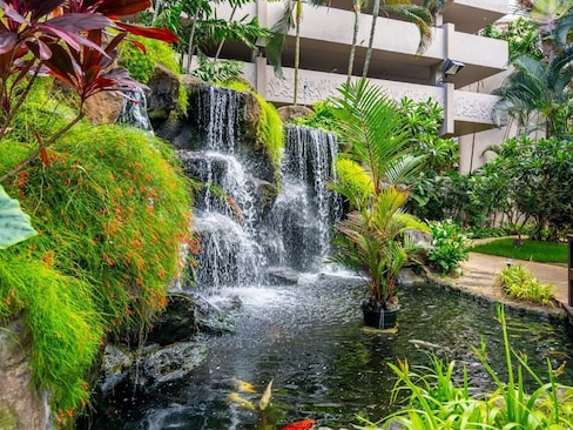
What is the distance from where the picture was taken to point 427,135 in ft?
46.0

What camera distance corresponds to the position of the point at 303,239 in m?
9.20

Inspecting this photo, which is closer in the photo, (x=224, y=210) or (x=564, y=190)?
(x=224, y=210)

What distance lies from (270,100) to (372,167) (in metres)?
10.3

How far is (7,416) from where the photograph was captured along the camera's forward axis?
5.67 ft

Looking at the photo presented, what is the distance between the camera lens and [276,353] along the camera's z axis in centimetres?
398

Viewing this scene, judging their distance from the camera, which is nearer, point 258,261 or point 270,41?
point 258,261

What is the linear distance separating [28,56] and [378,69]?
16995 millimetres

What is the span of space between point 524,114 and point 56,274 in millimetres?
20095

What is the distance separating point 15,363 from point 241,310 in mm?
3744

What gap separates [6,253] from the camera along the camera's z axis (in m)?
2.01

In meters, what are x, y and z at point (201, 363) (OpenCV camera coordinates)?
(-0.69, 1.20, 3.66)

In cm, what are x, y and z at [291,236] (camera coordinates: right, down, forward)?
(11, 44, 912)

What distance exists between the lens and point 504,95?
17010 millimetres

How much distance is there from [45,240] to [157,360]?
155cm

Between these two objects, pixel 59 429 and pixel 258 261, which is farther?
pixel 258 261

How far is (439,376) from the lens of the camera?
6.14 ft

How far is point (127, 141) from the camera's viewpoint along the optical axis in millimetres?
2956

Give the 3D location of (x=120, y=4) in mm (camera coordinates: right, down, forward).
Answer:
(-650, -826, 1752)

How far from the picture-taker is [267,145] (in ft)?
29.5

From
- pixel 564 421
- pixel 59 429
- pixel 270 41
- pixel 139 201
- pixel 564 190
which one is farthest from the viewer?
pixel 270 41

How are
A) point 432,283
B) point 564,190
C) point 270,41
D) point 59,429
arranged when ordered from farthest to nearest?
point 270,41 > point 564,190 > point 432,283 > point 59,429

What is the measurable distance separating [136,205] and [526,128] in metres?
19.8
